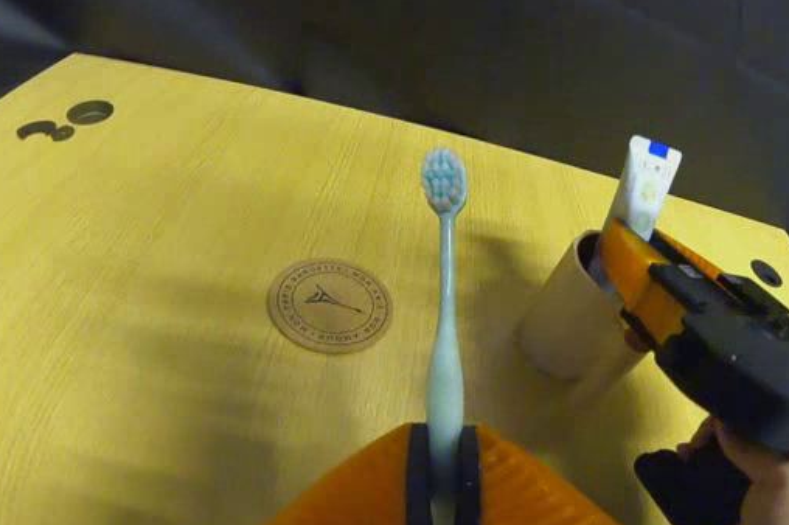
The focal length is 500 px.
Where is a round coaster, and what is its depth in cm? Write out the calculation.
Position in the image: (330, 300)
Endpoints: (267, 306), (389, 306)
Span in pixels = 389 - 267 = 122 px
Physical span: about 8.9 cm
Depth = focal length * physical span / span in pixels = 500 * 8.9 / 122 = 36.5 cm
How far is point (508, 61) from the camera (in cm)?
51.9
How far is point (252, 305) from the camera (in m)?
0.33
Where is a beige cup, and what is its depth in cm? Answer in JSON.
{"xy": [578, 350], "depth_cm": 32.7}
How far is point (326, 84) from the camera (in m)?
0.57
